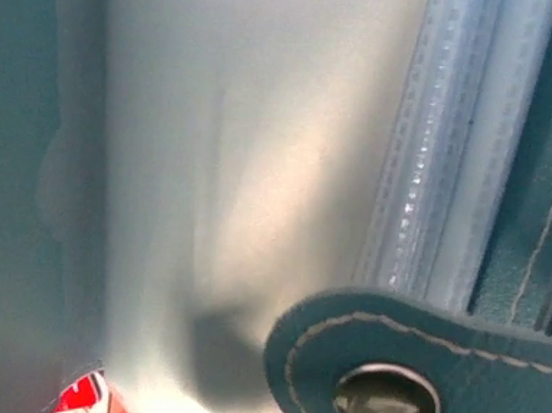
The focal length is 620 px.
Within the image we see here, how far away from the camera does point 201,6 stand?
88mm

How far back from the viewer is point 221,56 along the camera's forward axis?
88 mm

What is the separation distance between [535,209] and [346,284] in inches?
1.03

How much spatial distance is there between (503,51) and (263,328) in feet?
0.173

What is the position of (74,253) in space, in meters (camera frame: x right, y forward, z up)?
(-0.039, 0.115, -0.009)

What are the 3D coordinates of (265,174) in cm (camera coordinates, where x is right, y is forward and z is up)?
(-0.2, 8.9, 0.4)

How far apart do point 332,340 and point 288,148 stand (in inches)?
1.14

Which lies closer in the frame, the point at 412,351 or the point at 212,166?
the point at 412,351

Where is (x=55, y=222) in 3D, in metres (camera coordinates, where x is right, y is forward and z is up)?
(-0.040, 0.108, -0.003)

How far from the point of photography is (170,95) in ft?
0.316

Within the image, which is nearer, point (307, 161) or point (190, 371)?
point (307, 161)

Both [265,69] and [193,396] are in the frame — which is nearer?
[265,69]

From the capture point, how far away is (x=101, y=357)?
130mm

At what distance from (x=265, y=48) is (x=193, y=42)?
0.044ft

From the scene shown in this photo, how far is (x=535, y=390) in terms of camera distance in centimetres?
6.3

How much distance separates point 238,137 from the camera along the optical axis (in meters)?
0.091

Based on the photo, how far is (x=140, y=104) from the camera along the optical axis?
102 millimetres

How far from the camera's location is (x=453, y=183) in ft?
0.253

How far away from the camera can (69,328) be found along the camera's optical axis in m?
0.121
